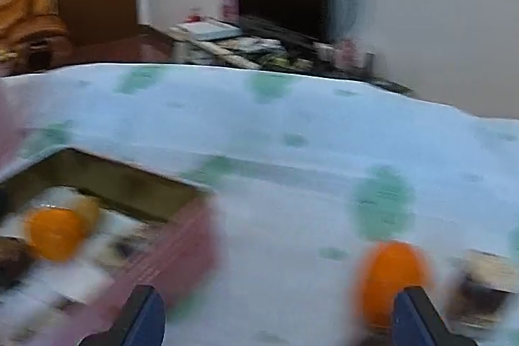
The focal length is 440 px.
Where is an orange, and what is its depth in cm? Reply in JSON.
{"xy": [393, 266], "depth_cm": 20.9}
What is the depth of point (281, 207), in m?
0.32
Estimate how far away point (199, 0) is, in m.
2.94
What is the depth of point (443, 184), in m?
0.31
